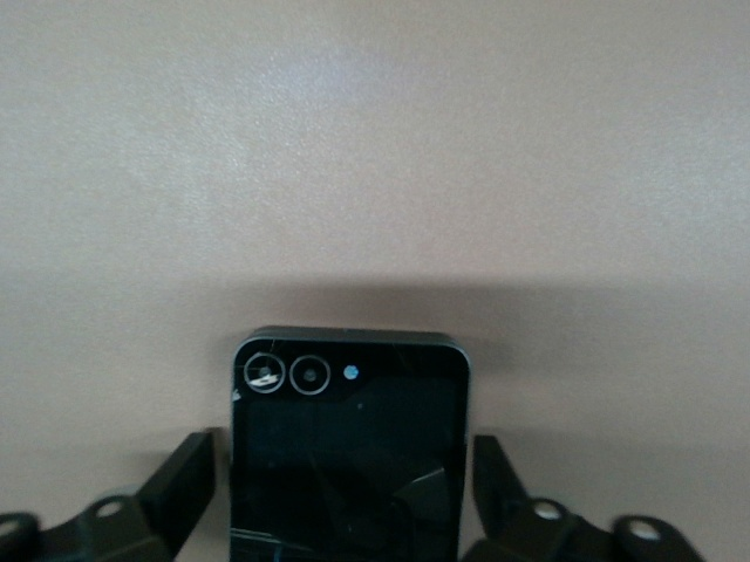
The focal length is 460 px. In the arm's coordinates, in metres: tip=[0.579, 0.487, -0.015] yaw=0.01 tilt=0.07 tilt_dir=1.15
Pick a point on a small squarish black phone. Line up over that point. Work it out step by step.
Small squarish black phone: pixel (352, 411)
Spot straight below the gripper: (348, 447)
Offset right in the image ≈ 0.002 m
Offset up in the image ≈ 0.023 m
Image right, in the arm's axes = (cos(yaw), sin(yaw)) = (cos(0.01), sin(0.01)) = (1.000, 0.010)
Image up, in the arm's axes = (-sin(yaw), cos(yaw)) = (-0.010, 1.000)
Move = offset right × image right + offset up × image up = 0.002 × (1.000, 0.010) + 0.023 × (-0.010, 1.000) = (0.002, 0.023) m
New position = tip + move = (0.579, 0.487) + (0.002, 0.023) = (0.581, 0.510) m
Distance to move = √(0.002² + 0.023²) = 0.023 m
Lined up before the move (within 0.02 m)? 0.023 ≥ 0.02, so no
